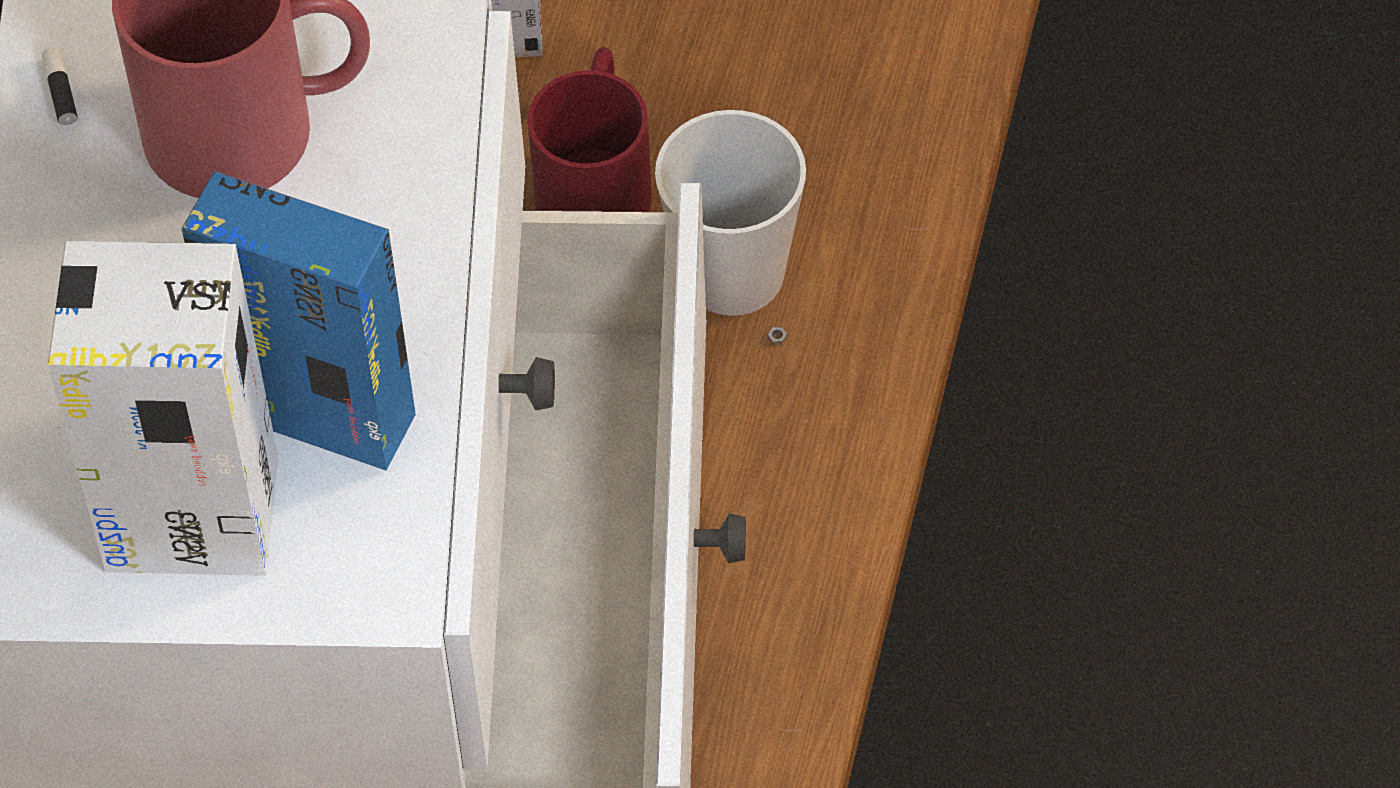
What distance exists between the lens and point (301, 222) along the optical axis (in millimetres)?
1960

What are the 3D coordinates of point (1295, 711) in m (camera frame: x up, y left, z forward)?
(-0.244, -0.458, 3.286)

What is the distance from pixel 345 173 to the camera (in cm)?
217.3

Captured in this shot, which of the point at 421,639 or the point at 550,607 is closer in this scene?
the point at 421,639

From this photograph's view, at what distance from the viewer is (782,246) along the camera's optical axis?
245.4 centimetres

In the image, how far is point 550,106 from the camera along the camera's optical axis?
2511mm

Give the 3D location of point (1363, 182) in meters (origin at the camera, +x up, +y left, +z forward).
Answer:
(0.176, -0.551, 3.548)

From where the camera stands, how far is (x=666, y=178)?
2451 millimetres

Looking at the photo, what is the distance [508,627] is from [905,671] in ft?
3.185

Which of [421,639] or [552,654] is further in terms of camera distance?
[552,654]

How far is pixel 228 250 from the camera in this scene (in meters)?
1.924

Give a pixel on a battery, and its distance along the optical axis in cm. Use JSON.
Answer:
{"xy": [59, 86], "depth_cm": 219.3}

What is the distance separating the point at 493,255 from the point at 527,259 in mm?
262

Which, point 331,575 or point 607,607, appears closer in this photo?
point 331,575

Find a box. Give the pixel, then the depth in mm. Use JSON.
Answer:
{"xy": [165, 406], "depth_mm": 1920}

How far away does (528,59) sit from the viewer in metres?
2.607

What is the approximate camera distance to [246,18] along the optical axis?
217.1cm

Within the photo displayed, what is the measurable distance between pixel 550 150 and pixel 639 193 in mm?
68

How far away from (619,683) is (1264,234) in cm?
130.0
